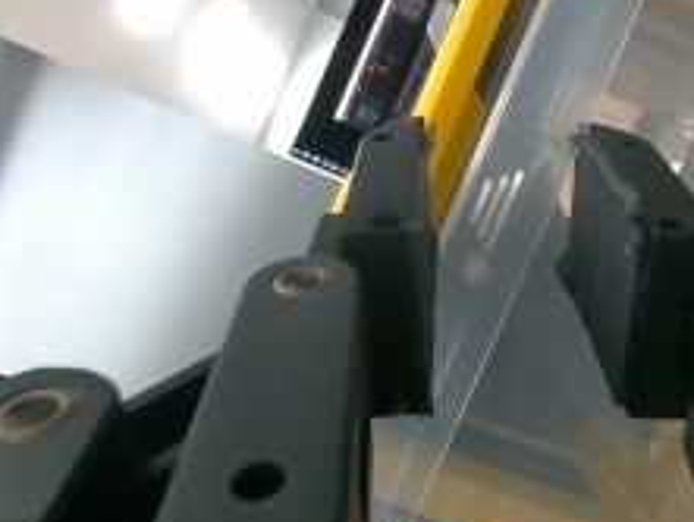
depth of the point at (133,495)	0.07 m.
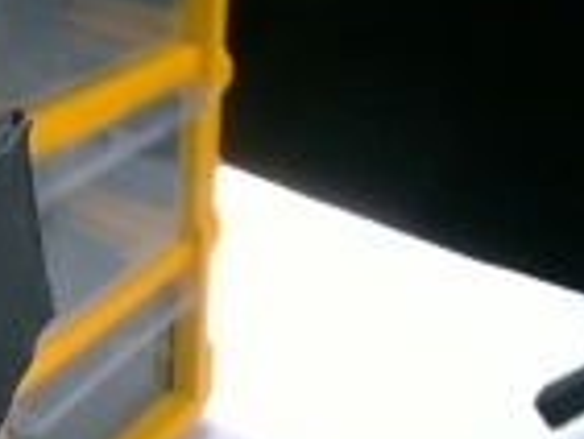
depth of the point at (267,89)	1.16 m.
